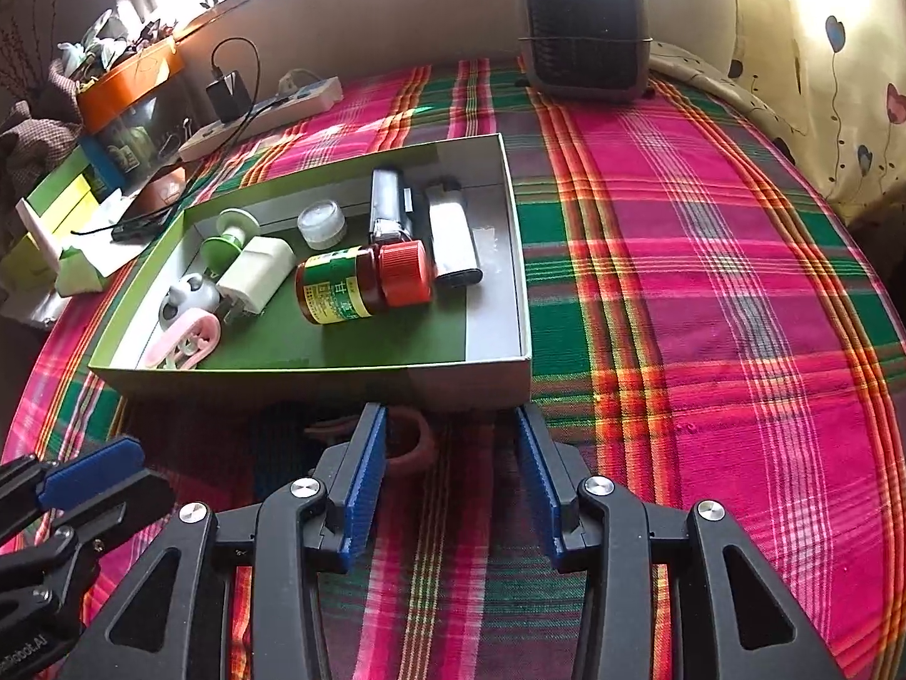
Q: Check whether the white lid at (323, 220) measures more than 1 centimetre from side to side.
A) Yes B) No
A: A) Yes
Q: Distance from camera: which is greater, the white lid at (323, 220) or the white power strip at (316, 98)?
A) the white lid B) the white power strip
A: B) the white power strip
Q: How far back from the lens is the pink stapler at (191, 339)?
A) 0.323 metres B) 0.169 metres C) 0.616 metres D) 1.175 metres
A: B) 0.169 metres
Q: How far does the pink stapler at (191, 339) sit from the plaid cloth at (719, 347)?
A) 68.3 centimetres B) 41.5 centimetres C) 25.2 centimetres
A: C) 25.2 centimetres
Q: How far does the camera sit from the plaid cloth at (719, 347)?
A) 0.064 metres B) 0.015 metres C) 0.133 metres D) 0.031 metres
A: C) 0.133 metres
